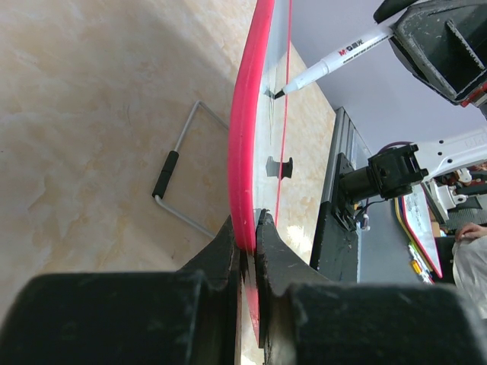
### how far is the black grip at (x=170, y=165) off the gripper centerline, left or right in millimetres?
Left 77 millimeters.

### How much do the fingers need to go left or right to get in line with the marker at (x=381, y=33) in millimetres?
Right 77 millimeters.

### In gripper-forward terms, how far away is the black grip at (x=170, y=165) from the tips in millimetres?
Around 115 millimeters.

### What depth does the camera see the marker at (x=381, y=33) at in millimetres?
Around 173 millimeters.

